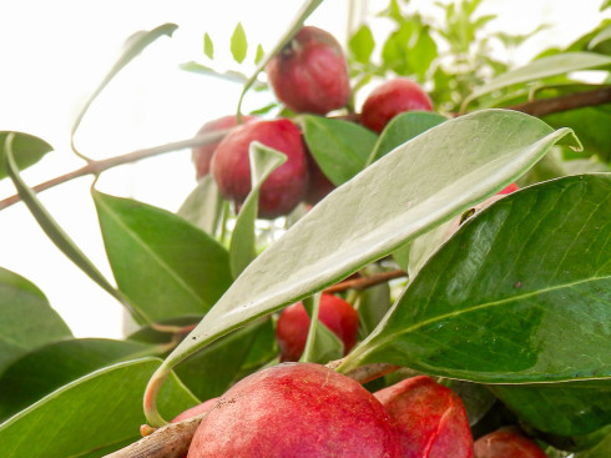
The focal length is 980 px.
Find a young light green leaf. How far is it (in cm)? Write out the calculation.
Location: (379, 212)
Endpoints: (166, 362), (533, 119)
Apparent span = sqrt((533 - 166)^2 + (362 - 119)^2) = 440 px
Actual span ≈ 6.4 cm
Distance from the camera = focal length * actual span / apparent span = 980 * 6.4 / 440 = 14.3 cm
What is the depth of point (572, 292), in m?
0.148
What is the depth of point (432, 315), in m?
0.154
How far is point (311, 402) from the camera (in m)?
0.141
